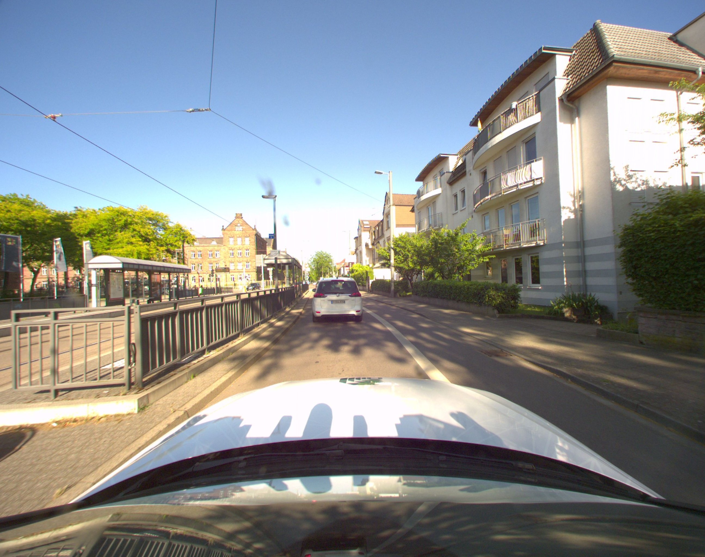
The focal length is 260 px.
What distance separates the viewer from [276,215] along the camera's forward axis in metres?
10.6

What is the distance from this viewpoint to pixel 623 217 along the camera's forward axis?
9.86m

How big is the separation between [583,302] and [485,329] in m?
5.53

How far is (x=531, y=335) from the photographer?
6.50 meters

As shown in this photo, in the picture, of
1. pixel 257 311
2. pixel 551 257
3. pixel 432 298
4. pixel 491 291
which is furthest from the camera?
pixel 432 298

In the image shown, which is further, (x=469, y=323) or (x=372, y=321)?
(x=372, y=321)

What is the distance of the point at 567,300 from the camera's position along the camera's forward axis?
9.76 meters

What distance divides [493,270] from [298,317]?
458 inches

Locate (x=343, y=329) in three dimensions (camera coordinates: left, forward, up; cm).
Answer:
(43, 815, -161)

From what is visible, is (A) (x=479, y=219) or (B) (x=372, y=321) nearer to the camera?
(B) (x=372, y=321)

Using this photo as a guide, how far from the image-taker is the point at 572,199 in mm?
11076

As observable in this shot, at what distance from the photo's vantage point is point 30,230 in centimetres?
3567

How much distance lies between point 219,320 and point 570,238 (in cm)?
1325

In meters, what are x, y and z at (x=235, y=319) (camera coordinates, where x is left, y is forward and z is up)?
(2.64, 5.70, -0.91)

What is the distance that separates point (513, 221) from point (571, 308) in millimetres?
6004

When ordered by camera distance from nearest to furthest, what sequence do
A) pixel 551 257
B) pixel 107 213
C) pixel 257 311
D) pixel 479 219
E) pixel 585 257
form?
1. pixel 257 311
2. pixel 585 257
3. pixel 551 257
4. pixel 479 219
5. pixel 107 213

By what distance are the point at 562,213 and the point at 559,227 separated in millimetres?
580

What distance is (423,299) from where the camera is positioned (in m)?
15.0

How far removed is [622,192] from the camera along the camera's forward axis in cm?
990

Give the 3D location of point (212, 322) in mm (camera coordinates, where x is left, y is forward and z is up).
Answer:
(2600, 4726, -809)

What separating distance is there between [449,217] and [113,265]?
2205 centimetres

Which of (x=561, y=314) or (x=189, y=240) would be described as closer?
(x=561, y=314)

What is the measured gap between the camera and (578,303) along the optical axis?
9.79m
